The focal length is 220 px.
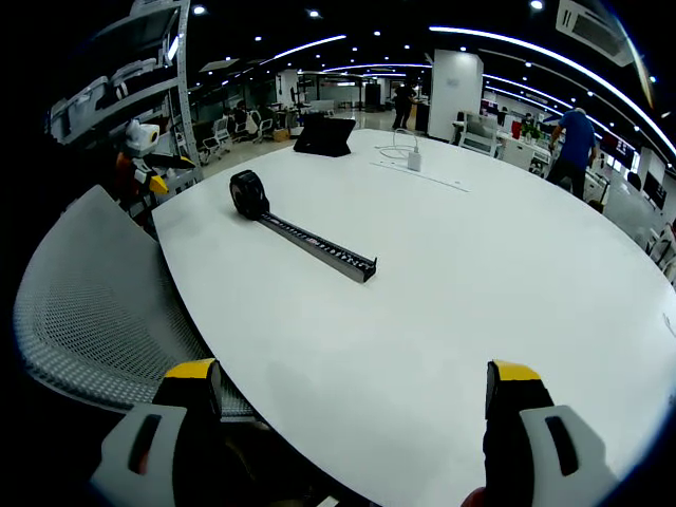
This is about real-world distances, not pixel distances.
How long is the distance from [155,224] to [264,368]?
0.536 m

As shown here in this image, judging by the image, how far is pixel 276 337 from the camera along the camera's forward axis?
0.219 metres

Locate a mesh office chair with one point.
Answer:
[96,306]

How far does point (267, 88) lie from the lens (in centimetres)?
475.0

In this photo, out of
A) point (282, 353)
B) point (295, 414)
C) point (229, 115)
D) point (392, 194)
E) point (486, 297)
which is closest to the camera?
point (295, 414)

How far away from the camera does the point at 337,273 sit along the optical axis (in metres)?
0.289

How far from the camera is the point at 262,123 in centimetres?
426.9

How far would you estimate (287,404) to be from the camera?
166 millimetres

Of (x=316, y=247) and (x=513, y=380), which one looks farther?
(x=316, y=247)

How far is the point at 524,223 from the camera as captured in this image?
0.390 m

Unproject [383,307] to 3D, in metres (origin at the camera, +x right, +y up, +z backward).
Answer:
(0.041, -0.054, -0.247)

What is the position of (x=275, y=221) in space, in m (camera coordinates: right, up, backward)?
(-0.125, 0.067, -0.373)

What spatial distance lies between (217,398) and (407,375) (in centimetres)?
16.5

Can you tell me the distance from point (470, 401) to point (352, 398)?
0.114m

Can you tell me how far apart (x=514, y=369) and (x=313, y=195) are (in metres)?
0.457

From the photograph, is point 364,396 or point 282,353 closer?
point 364,396

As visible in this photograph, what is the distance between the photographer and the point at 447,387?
0.172 metres

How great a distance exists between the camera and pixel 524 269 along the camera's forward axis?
283mm
